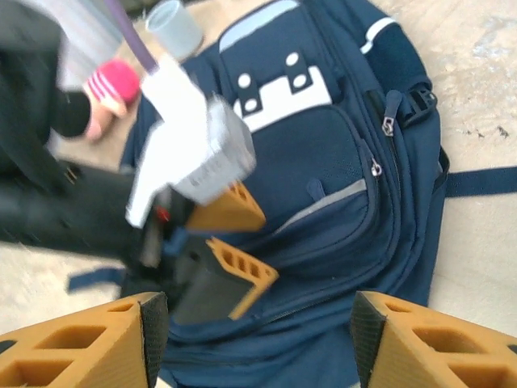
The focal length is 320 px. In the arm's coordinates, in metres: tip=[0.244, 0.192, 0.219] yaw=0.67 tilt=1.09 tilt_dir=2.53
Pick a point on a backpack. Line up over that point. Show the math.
Backpack: pixel (327, 82)
Going straight down, the gripper lands at: (387, 359)
Error right in the image ~ 0.005 m, ignoring height (the point only appears left of the landing spot because of the viewpoint)
Error up in the image ~ 0.237 m
Image right, in the arm's axes = (cos(yaw), sin(yaw)) = (cos(0.67), sin(0.67)) = (0.784, 0.621)
Image up, in the arm's axes = (-sin(yaw), cos(yaw)) = (-0.621, 0.784)
Move = error right * image right + error up * image up = 0.005 * (0.784, 0.621) + 0.237 * (-0.621, 0.784) = (-0.143, 0.189) m
New position = tip + move = (0.244, 0.192) + (-0.143, 0.189) = (0.101, 0.381) m
Distance to move = sqrt((-0.143)**2 + 0.189**2) = 0.237 m
Lined up before moving (within 0.02 m)? 0.237 >= 0.02, so no
